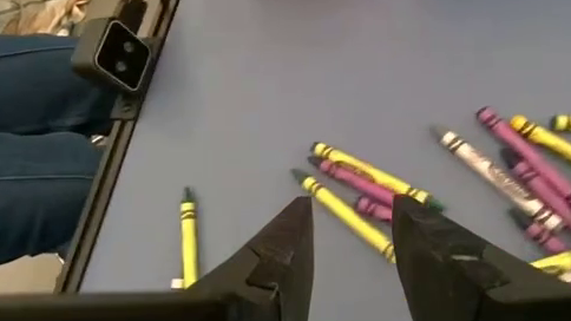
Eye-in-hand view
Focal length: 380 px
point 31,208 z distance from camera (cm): 55
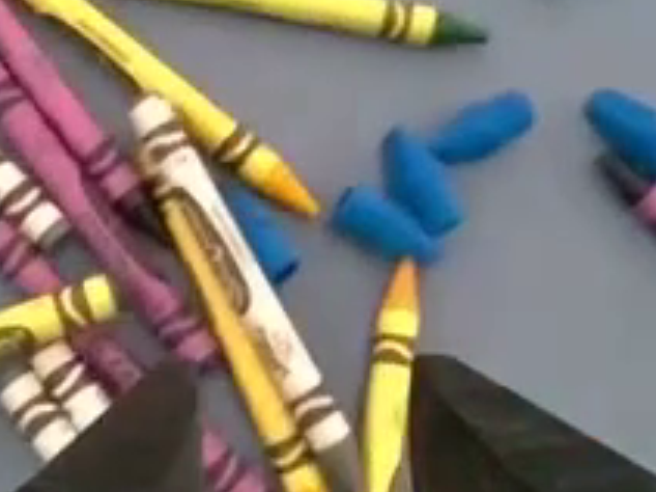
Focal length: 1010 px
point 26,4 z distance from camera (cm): 21
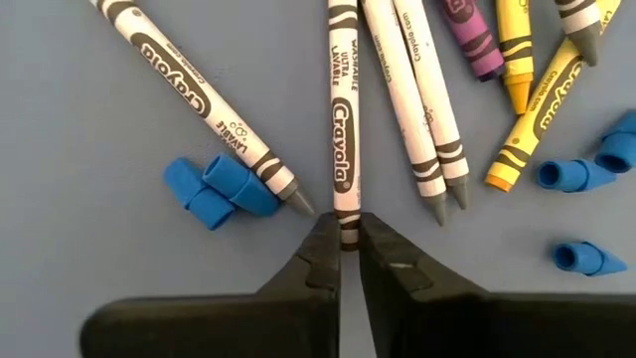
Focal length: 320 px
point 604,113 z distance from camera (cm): 11
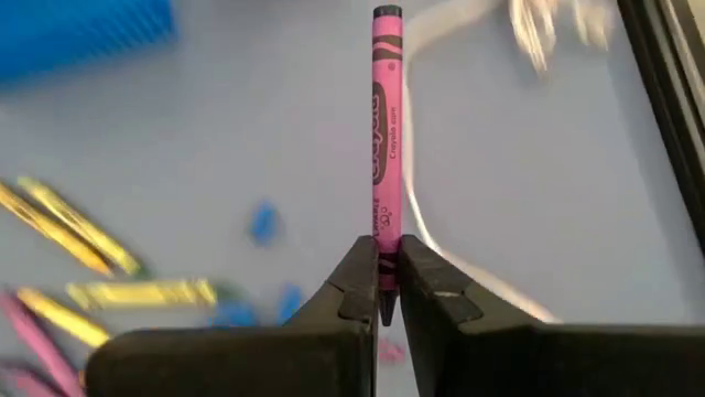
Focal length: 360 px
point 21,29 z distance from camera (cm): 19
